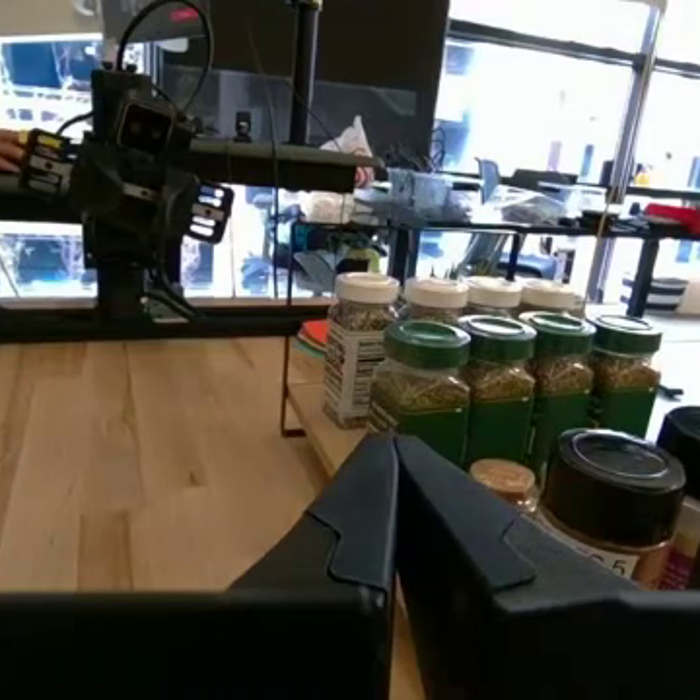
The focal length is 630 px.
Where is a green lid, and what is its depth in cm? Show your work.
Pixel: (424, 343)
Opposite edges: (385, 345), (467, 345)
Size in pixels = 467 − 385 = 82 px
True size ≈ 4.2 cm
Distance from the camera = focal length × true size ÷ size in pixels = 630 × 4.2 ÷ 82 = 32.3 cm
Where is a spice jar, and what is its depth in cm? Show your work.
Pixel: (420, 391)
Opposite edges: (374, 383), (469, 396)
Size in pixels = √((469 − 374)² + (396 − 383)²) = 96 px
True size ≈ 5.0 cm
Distance from the camera = focal length × true size ÷ size in pixels = 630 × 5.0 ÷ 96 = 32.8 cm
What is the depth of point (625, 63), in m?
3.757
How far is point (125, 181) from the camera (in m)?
0.562
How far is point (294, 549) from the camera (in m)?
0.066
